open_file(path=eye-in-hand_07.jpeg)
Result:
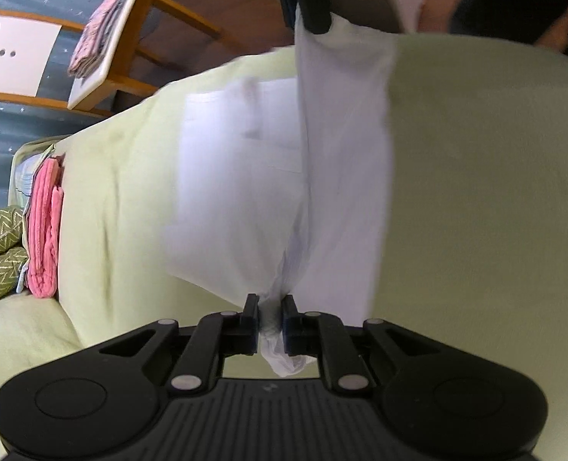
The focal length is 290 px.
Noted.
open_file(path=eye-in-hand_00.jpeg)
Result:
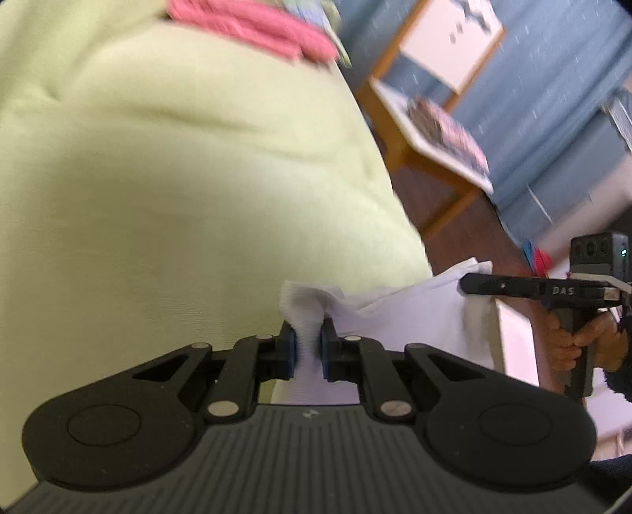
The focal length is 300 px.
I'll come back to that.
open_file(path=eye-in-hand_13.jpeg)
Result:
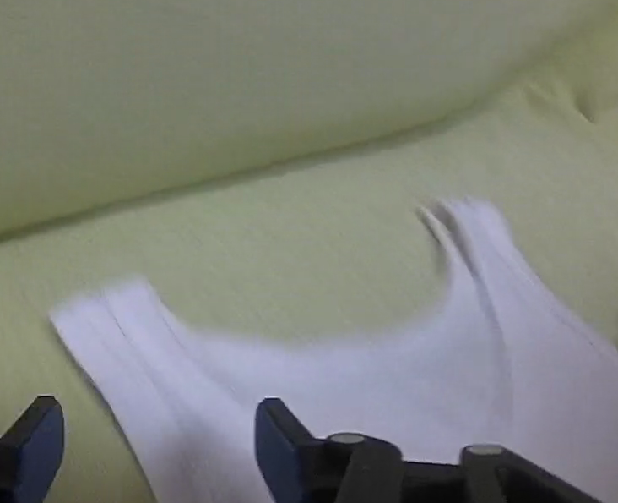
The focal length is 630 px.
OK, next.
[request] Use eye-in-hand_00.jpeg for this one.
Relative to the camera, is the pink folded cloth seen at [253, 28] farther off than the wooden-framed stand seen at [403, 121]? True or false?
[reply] False.
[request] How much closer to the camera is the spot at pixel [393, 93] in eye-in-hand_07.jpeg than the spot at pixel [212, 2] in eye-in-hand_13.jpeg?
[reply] 6.7cm.
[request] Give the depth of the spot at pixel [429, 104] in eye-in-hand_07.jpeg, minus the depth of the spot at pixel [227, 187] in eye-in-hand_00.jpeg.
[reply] -12.0cm.
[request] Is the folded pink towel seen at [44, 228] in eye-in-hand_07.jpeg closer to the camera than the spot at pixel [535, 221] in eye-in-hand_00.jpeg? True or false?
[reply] True.
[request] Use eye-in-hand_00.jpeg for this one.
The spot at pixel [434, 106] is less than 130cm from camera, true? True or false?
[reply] True.
